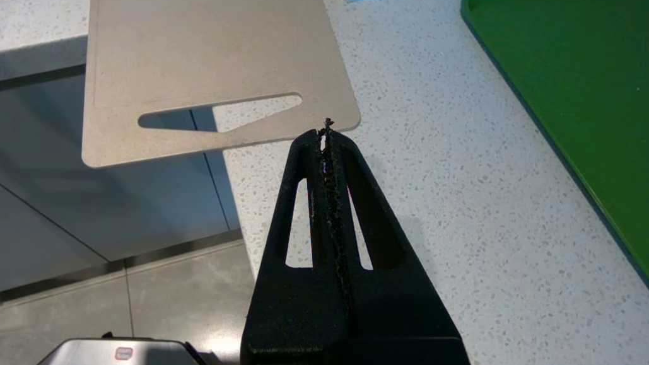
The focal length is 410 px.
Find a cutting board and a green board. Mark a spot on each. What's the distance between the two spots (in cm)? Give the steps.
Cutting board: at (207, 38), depth ~ 41.9 cm
Green board: at (591, 69), depth ~ 41.5 cm
Gap in the image plane ~ 39.8 cm
Depth gap = 41.9 - 41.5 = 0.4 cm
Distance = sqrt(gap in the image plane**2 + depth gap**2) = sqrt(39.8**2 + 0.4**2) = 39.8 cm
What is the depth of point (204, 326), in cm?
107.0
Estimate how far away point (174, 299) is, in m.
1.107
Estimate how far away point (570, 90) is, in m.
0.401
